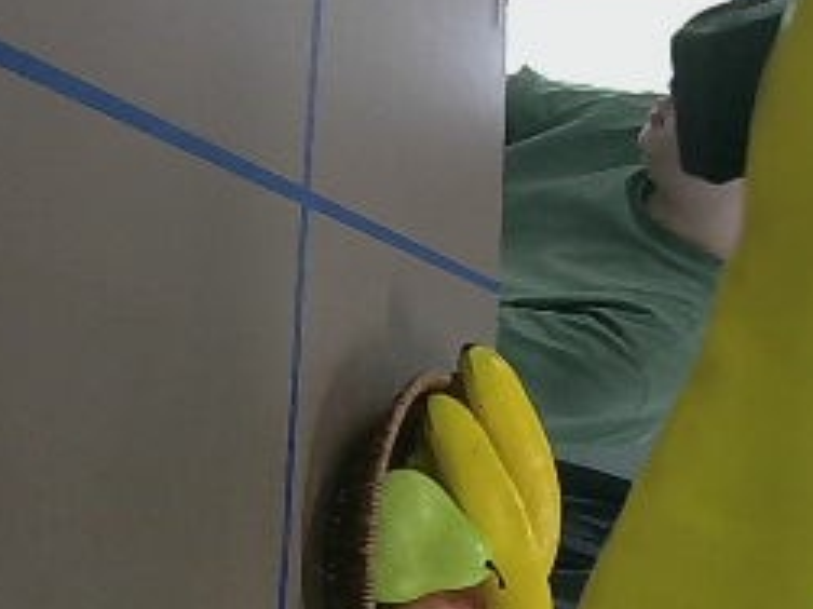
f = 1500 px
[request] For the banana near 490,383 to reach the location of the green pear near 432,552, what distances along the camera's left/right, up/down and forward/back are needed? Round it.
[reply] left 4 centimeters, down 8 centimeters, back 11 centimeters
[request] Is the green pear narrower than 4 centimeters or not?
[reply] no
